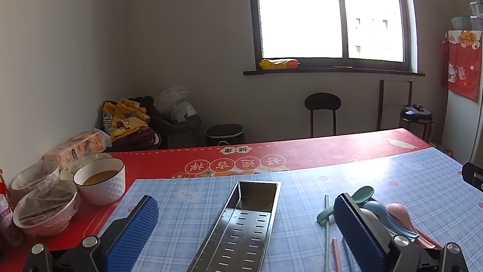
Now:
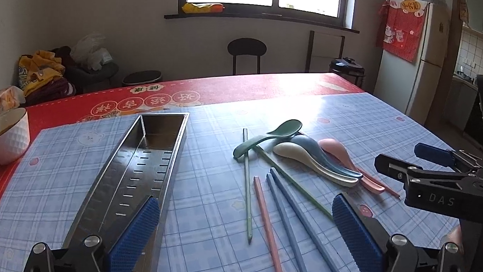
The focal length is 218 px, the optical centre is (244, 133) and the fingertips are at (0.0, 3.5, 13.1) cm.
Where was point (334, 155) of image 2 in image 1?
[398, 218]
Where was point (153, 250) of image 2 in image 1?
out of view
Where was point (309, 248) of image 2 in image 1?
out of view
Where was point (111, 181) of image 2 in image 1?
[215, 237]
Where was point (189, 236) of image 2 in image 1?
out of view
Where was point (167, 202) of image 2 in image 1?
[264, 256]
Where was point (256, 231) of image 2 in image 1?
out of view
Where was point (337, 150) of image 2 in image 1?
[401, 214]
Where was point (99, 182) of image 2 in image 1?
[209, 239]
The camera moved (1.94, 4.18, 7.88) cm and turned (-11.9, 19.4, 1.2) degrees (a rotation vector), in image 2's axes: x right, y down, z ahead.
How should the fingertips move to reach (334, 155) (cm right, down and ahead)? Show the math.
In image 1: (398, 218)
Lens distortion: too large to triangulate
Depth ≈ 32.6 cm
Right of the camera ≈ 14.3 cm
Down from the camera ≈ 3.5 cm
Offset = (right, down, depth) - fingertips = (14.3, 3.5, 32.6) - (0.0, 3.5, 13.1) = (14.3, 0.0, 19.5) cm
If I closed now, would that point be between the fingertips? no
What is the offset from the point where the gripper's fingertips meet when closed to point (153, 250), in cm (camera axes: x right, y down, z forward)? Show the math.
In image 1: out of view, so can't triangulate
Depth ≈ 15.8 cm
Right of the camera ≈ -7.9 cm
Down from the camera ≈ 10.1 cm
Offset = (right, down, depth) - fingertips = (-7.9, 10.1, 15.8) - (0.0, 3.5, 13.1) = (-7.9, 6.6, 2.7) cm
If I closed now, would that point be between the fingertips? no
